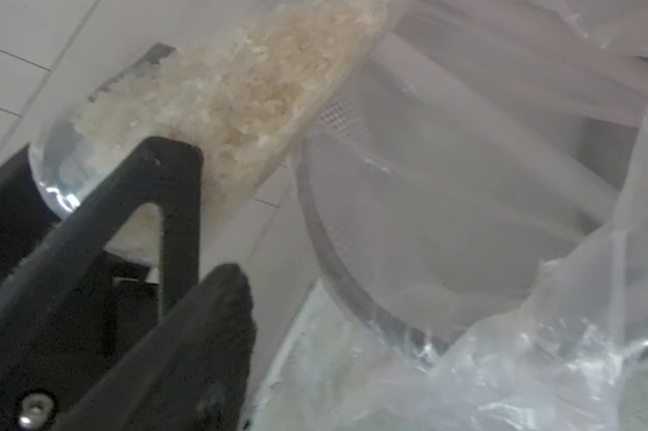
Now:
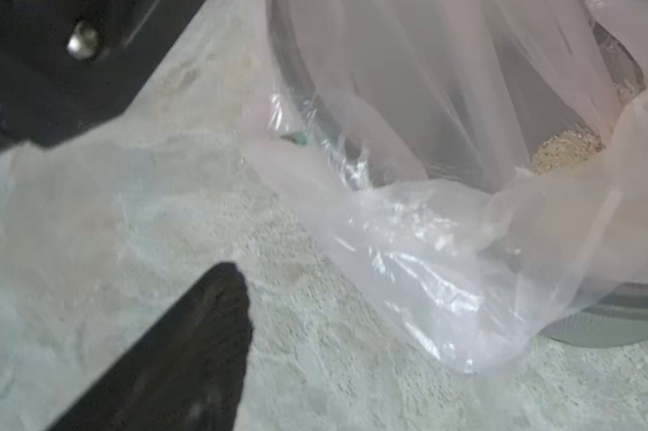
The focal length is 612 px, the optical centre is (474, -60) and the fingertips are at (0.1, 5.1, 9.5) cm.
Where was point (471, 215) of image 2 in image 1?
[509, 338]
